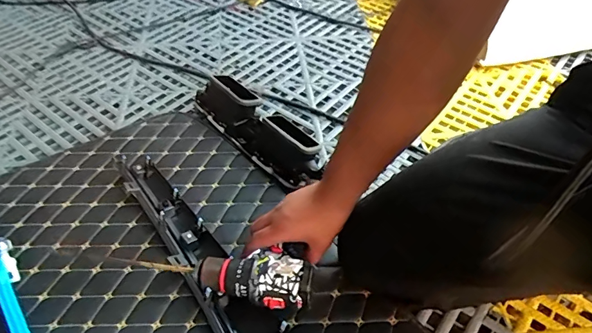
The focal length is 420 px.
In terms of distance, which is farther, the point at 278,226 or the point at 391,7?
the point at 391,7

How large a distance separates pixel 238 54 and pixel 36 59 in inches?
19.45

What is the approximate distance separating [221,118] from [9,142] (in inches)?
16.21

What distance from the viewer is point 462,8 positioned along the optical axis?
36.3 cm

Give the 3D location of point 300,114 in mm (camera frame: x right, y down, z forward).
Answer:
(9, -110, 876)

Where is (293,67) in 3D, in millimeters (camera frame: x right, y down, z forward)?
(-5, -237, 999)

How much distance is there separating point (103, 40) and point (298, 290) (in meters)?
0.89

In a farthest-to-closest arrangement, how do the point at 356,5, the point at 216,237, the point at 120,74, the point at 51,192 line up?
the point at 356,5
the point at 120,74
the point at 51,192
the point at 216,237

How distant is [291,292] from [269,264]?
0.04m

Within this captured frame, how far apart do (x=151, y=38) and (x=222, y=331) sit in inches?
32.68

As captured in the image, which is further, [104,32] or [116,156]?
[104,32]

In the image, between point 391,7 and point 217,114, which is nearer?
point 217,114

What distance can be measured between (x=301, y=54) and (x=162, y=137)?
428 mm

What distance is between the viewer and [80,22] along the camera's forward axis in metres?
1.11

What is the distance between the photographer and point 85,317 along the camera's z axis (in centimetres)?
55.2

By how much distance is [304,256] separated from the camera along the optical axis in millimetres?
565

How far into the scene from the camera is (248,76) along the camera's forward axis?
0.97 meters

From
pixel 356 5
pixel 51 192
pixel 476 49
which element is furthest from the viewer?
pixel 356 5

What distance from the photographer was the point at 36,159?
0.77 metres

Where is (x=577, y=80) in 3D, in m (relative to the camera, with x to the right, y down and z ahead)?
(0.294, -0.090, 0.436)

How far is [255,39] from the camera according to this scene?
107.7cm

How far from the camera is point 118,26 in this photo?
1.12 metres

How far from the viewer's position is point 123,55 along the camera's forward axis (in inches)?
40.75
